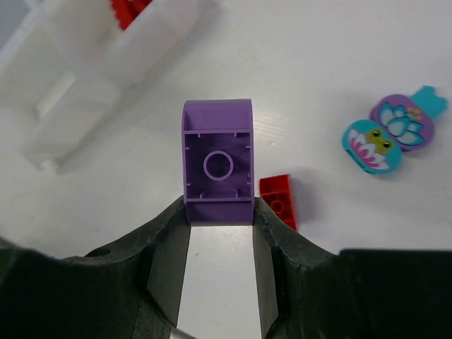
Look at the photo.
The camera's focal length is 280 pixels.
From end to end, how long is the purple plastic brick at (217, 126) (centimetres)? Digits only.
5.5
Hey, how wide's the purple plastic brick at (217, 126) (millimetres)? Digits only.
31
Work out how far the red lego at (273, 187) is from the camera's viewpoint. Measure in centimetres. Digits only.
29.3
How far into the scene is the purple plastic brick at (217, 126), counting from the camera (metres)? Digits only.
0.122
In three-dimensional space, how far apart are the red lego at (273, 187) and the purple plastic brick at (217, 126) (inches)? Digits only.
7.2
